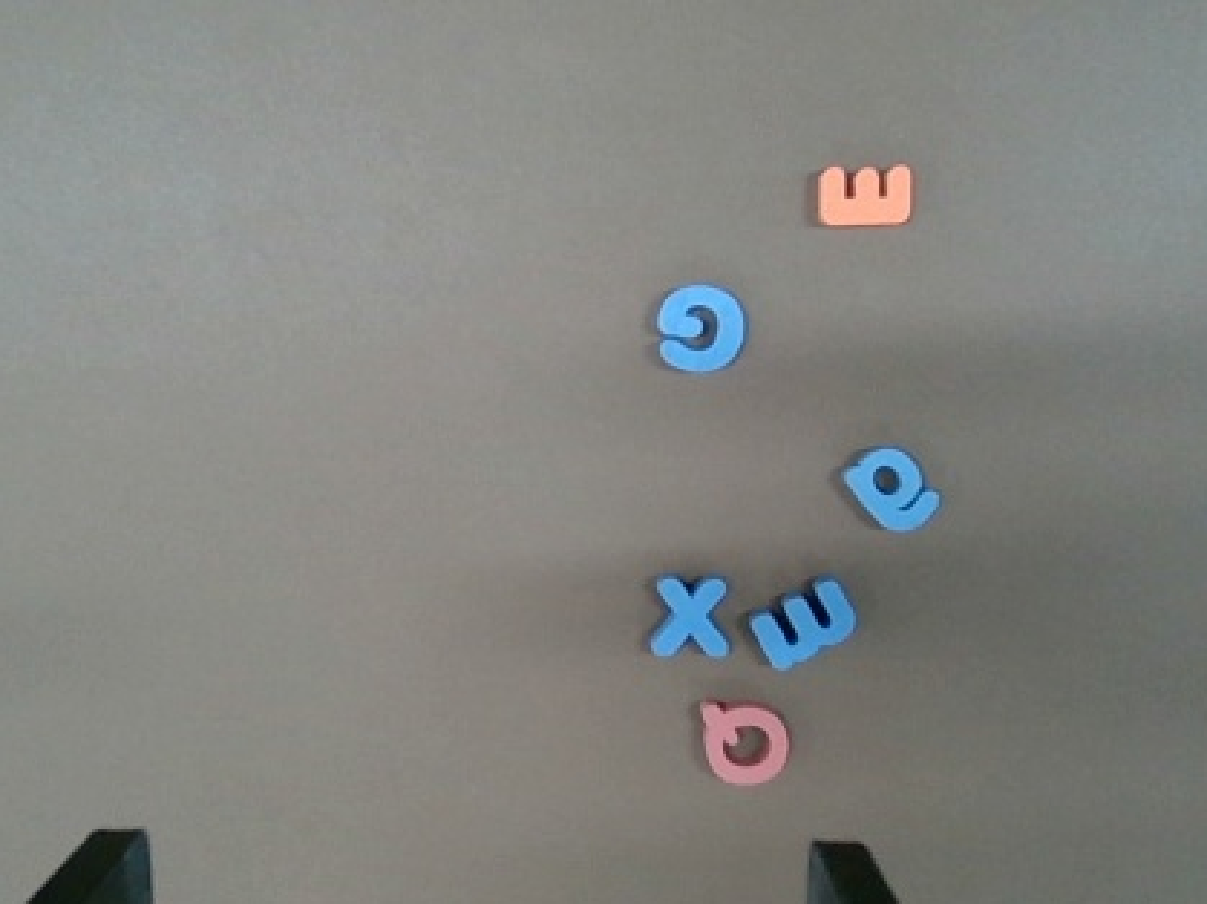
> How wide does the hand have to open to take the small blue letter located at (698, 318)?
approximately 32 millimetres
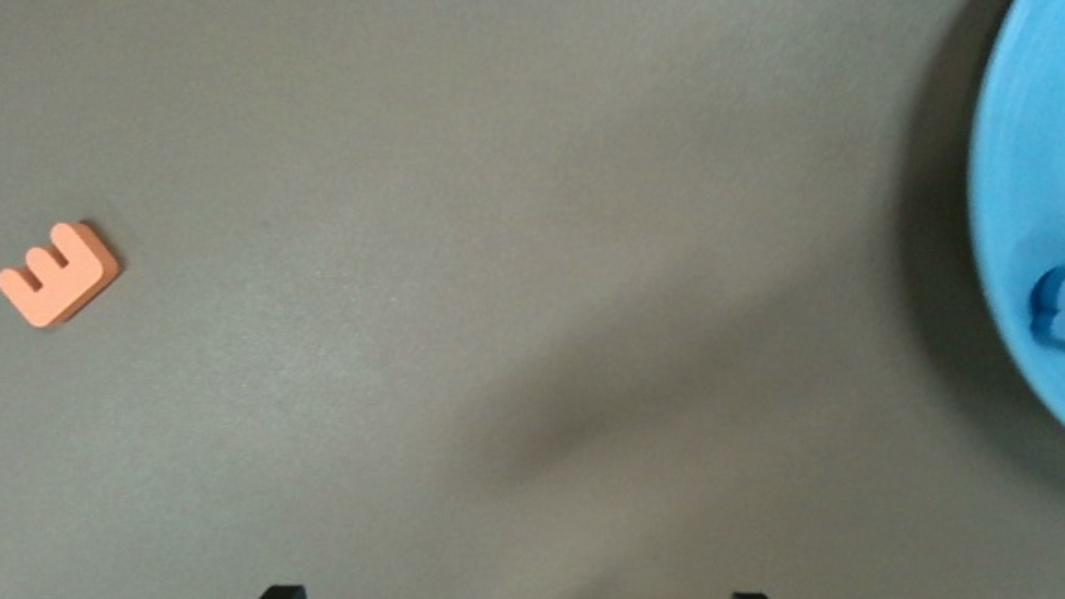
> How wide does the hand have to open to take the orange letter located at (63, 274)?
approximately 21 millimetres
